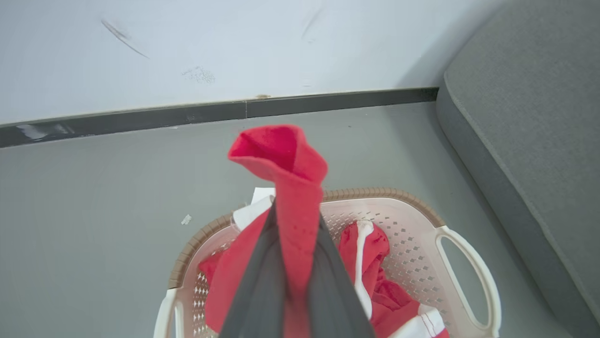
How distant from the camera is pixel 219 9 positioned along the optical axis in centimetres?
28.3

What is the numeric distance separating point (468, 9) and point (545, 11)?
11.1 centimetres

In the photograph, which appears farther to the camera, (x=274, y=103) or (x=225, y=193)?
(x=274, y=103)

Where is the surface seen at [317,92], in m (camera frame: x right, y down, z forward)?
(0.035, -0.156, 0.475)

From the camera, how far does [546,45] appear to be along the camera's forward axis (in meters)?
0.29

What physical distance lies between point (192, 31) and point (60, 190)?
0.32m

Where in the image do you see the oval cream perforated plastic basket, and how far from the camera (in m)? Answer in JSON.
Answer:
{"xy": [413, 263], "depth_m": 0.292}

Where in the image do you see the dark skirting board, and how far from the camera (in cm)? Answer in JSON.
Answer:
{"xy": [328, 101], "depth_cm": 49.9}

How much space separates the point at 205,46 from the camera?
32.4cm

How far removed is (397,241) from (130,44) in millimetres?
436

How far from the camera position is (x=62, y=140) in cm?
37.9

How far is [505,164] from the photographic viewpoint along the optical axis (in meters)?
0.36

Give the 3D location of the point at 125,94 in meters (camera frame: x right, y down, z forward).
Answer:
(-0.278, -0.119, 0.360)

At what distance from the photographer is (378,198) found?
0.27 metres

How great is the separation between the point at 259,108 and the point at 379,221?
1.008 ft

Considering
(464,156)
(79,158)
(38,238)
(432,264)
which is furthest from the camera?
(464,156)

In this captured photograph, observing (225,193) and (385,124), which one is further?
(385,124)

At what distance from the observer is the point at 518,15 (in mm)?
317

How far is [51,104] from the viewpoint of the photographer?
1.102ft
